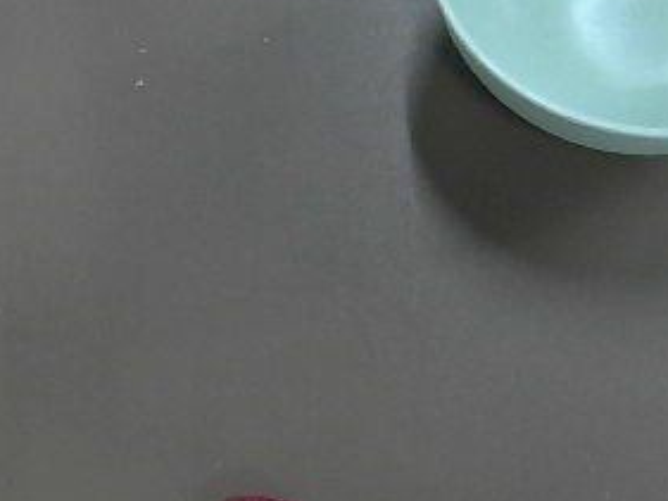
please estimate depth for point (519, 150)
36 cm
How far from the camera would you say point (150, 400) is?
35 cm
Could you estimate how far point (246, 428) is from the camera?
34 cm
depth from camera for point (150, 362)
35 cm
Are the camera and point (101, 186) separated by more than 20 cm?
Yes
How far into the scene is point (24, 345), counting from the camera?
36 cm
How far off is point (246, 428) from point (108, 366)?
5 cm
